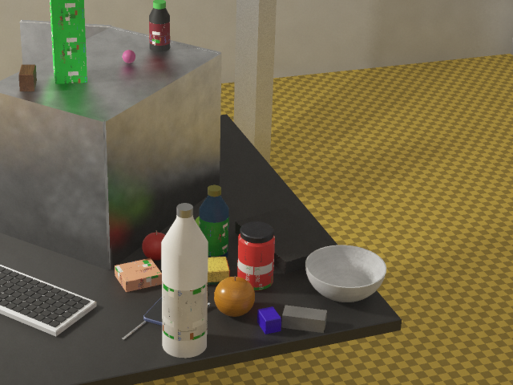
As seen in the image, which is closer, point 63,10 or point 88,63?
point 63,10

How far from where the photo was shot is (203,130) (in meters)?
2.719

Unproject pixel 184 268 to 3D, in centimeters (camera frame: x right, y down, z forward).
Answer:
(-13.4, 14.1, 214.1)

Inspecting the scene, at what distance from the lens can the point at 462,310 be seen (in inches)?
154.04

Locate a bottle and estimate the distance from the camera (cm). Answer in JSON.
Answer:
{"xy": [215, 222], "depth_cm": 250.6}

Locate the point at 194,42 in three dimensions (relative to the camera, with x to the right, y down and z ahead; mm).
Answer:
(-294, -709, 5452)

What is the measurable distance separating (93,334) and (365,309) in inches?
22.32

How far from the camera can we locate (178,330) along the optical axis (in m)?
2.207

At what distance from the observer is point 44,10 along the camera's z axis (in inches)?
202.30

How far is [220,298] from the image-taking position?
7.656 feet

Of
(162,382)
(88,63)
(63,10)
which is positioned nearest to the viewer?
(63,10)

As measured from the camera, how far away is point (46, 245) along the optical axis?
2.577 meters

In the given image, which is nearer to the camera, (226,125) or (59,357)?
(59,357)

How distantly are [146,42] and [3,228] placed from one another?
55.7cm

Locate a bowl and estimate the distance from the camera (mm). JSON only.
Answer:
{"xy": [345, 272], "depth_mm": 2505}

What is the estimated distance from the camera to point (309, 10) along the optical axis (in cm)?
557.3

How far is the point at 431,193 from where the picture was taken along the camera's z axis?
465.3 centimetres

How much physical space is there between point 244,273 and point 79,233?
377 mm

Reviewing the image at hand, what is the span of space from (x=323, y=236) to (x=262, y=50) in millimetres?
1913
